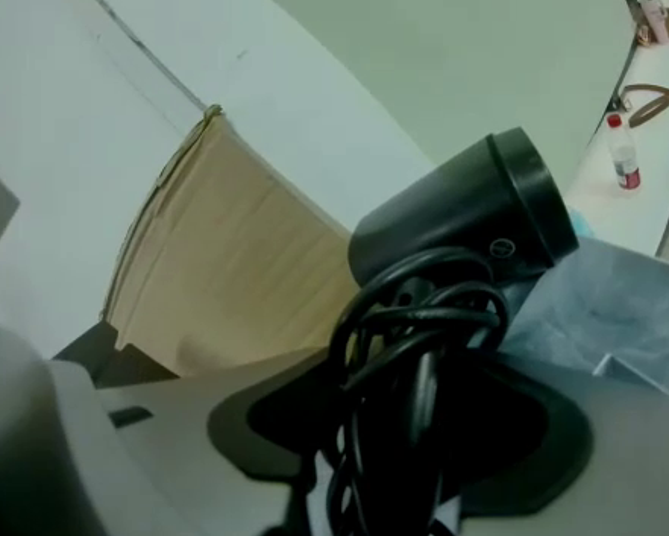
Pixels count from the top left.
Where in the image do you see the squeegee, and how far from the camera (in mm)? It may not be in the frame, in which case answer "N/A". N/A
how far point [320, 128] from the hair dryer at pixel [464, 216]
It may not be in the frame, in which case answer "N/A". It comes to 110 mm.
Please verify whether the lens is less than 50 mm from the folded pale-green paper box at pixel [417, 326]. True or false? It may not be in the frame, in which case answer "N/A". N/A
